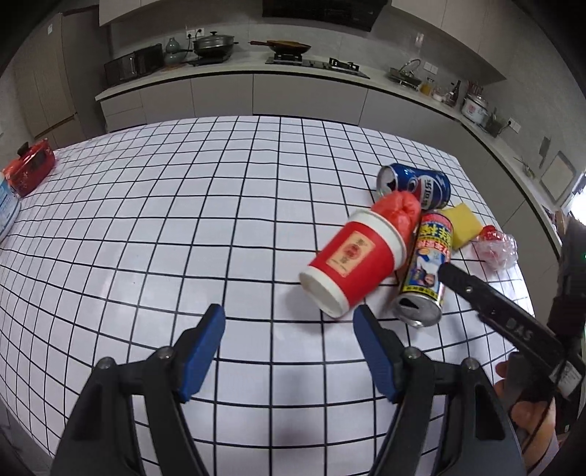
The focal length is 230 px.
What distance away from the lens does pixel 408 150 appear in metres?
0.406

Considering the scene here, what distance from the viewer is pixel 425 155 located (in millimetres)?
411

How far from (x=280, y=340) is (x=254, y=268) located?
77 millimetres

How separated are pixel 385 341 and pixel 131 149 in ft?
1.651

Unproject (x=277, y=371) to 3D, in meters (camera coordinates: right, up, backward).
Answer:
(-0.006, -0.103, -0.169)

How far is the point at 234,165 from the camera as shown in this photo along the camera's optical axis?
12.37 inches

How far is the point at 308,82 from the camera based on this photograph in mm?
1153

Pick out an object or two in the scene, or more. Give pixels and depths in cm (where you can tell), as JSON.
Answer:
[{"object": "worktop", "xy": [183, 220], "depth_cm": 25.1}, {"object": "red packet", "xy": [31, 167]}, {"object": "red paper cup", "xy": [352, 260], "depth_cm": 17.1}]

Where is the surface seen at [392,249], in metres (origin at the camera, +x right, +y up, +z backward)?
(0.095, 0.001, -0.180)

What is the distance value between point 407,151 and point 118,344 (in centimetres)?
58.9

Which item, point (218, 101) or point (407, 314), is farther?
point (218, 101)

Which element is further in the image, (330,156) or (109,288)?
(330,156)

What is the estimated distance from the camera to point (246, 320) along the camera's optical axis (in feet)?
0.633

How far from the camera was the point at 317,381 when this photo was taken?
16.7cm

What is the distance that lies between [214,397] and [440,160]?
618 mm

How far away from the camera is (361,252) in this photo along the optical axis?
0.571 feet

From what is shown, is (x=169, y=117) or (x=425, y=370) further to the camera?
(x=169, y=117)

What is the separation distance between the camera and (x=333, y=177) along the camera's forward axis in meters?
0.315
